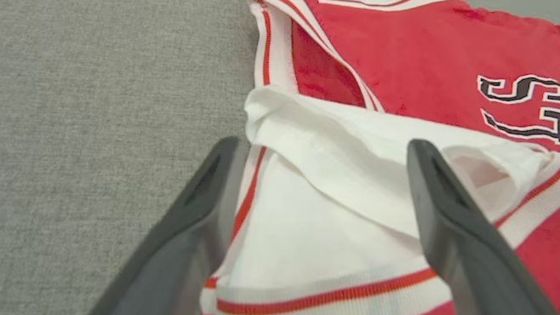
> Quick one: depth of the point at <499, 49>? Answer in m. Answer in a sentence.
The depth of the point at <499, 49> is 0.270 meters.
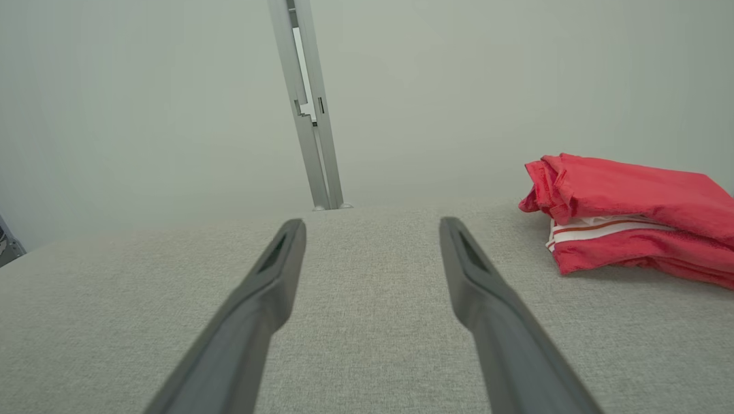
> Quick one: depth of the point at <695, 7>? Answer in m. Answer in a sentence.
The depth of the point at <695, 7> is 0.613 meters.
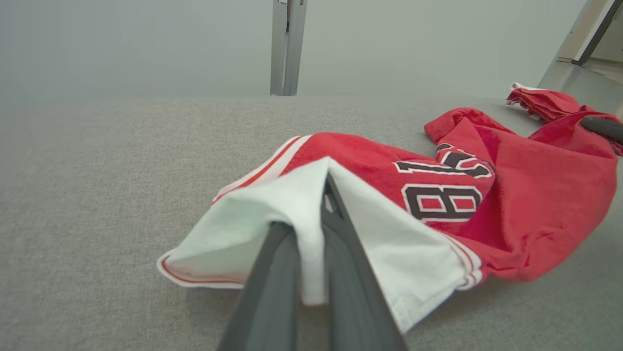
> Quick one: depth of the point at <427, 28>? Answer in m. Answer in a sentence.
The depth of the point at <427, 28> is 0.746 meters.
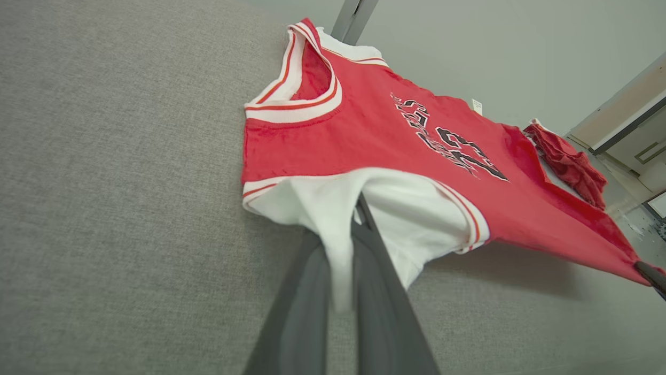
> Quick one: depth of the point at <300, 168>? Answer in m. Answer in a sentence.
The depth of the point at <300, 168> is 0.189 meters.
